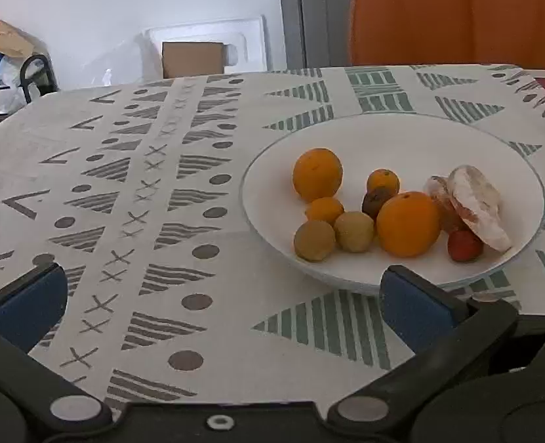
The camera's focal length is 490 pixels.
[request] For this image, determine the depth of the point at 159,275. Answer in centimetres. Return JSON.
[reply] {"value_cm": 32.2}
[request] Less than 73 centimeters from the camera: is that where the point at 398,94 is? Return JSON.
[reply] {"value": true}
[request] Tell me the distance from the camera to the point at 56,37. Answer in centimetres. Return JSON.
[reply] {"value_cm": 179.8}
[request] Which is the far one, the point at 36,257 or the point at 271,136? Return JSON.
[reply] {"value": "point at 271,136"}
